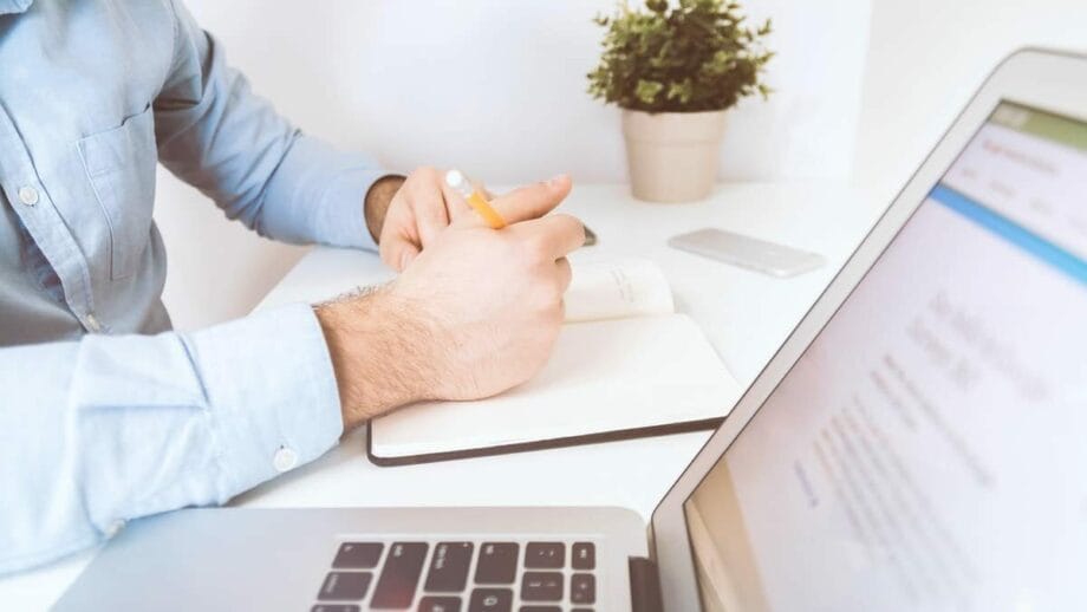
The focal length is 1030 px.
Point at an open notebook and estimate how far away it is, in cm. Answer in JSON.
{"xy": [584, 381], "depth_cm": 57.1}
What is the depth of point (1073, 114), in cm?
32.9
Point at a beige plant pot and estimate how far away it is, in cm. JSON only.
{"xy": [672, 154], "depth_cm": 91.6}
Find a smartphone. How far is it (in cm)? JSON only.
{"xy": [748, 252], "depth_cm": 78.1}
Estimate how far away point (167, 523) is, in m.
0.477
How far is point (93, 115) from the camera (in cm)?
66.3
